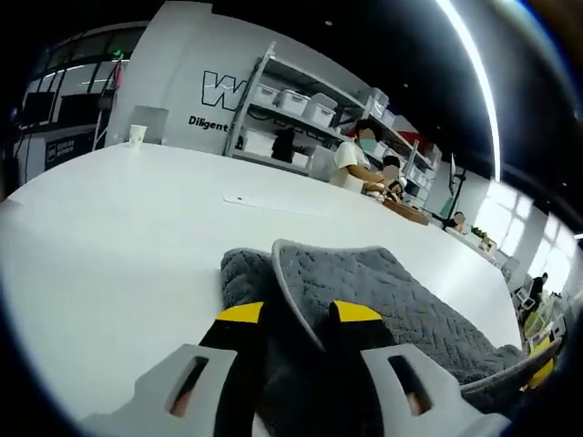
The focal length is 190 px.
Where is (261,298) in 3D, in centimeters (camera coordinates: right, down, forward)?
(-2.3, 5.6, 12.7)

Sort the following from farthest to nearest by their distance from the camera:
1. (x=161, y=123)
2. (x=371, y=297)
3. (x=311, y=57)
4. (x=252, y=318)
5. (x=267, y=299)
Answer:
(x=311, y=57) > (x=161, y=123) > (x=371, y=297) > (x=267, y=299) > (x=252, y=318)

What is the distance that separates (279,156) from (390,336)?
2438 mm

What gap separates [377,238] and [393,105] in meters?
3.964

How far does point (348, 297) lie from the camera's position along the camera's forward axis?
0.486ft

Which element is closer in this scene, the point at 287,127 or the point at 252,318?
the point at 252,318

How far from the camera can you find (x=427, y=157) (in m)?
3.647

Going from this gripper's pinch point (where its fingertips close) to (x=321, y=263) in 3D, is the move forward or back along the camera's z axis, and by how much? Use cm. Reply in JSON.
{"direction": "forward", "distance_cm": 4.9}

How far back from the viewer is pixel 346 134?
277.6 centimetres

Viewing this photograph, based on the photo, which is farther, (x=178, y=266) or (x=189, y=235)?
(x=189, y=235)

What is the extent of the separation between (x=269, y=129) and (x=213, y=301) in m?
2.665

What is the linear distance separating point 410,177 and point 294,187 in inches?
138.19

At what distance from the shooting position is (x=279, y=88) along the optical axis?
2.150m

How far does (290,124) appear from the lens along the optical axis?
2463 millimetres

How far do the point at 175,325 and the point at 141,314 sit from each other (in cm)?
2.5

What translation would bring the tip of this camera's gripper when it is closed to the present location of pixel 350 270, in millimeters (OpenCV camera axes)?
(61, 4, 66)

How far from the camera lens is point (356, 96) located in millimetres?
2620

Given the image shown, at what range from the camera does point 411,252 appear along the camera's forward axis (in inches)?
15.82

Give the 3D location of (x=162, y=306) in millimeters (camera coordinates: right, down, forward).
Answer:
(-88, 59, 97)

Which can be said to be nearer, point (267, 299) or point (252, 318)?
point (252, 318)

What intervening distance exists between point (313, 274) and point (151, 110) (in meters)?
2.305

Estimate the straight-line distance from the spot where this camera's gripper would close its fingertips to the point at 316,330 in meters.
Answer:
0.033

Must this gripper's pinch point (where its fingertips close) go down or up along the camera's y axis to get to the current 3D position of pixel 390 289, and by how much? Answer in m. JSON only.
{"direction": "down", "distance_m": 0.029}

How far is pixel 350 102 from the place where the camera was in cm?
218.7

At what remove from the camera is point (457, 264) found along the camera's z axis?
47.2cm

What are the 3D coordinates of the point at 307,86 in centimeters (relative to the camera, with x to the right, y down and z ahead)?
(17.0, -172.9, 209.8)

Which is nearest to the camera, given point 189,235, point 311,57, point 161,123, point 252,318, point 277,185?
point 252,318
